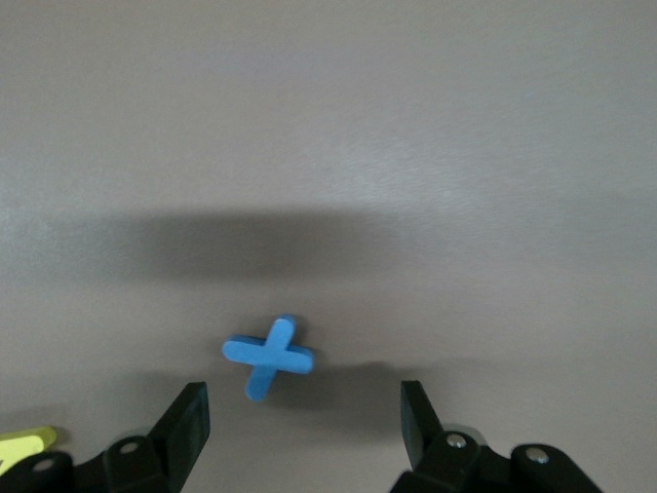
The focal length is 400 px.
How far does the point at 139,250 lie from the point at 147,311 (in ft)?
0.09

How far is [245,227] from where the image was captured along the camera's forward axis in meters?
0.17

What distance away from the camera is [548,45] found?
0.546 feet

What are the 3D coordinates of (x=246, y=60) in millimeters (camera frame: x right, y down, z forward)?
(-35, -80, 167)

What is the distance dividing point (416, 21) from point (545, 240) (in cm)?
10.9

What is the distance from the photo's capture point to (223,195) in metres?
0.17

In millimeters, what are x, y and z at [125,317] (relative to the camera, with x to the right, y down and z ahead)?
(-91, 31, 175)

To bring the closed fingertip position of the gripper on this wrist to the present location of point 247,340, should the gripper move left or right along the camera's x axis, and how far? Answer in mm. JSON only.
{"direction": "left", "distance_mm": 25}

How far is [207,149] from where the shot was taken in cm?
17.0

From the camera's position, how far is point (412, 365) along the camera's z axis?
0.578 feet

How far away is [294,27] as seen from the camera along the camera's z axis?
0.545ft

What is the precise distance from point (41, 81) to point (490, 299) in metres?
0.21

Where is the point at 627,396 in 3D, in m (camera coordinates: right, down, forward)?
(0.133, 0.067, 0.177)

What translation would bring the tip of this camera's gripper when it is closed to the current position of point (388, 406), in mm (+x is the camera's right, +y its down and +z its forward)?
(37, 11, 14)

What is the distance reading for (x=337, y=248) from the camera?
173 mm

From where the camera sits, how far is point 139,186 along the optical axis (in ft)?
0.56

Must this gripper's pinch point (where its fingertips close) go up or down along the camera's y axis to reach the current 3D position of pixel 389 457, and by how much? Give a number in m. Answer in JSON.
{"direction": "down", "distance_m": 0.035}

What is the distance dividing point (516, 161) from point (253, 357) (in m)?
0.14

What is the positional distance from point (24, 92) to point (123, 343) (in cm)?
11.6

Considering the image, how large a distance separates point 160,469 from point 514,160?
0.553 ft

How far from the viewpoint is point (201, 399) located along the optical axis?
0.476 ft

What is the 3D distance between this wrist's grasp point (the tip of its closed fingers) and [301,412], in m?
0.02
